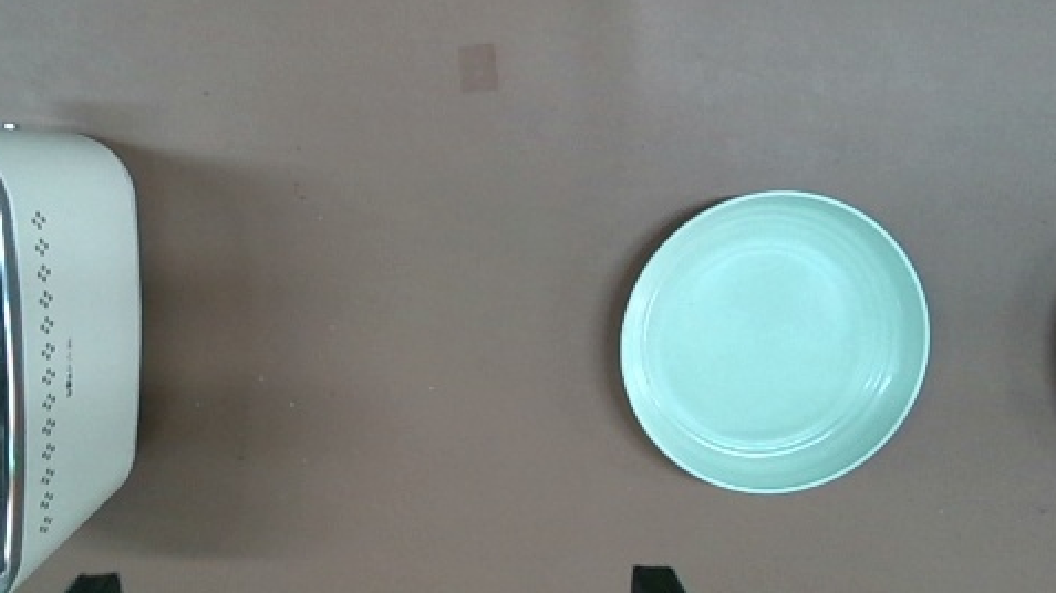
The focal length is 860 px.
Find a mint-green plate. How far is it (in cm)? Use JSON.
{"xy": [775, 333], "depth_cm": 56.5}
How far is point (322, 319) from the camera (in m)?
0.576
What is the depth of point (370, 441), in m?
0.586
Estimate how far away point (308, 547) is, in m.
0.595
